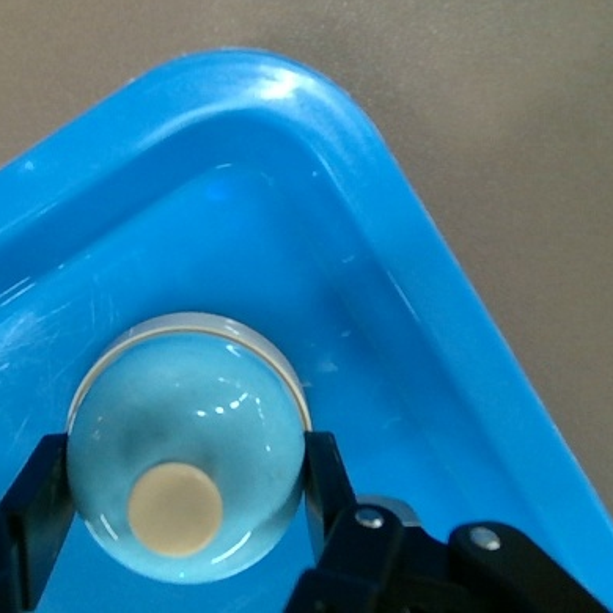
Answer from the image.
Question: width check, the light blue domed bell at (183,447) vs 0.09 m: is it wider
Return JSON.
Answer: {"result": false}

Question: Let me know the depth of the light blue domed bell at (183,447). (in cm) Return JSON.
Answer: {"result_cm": 13.0}

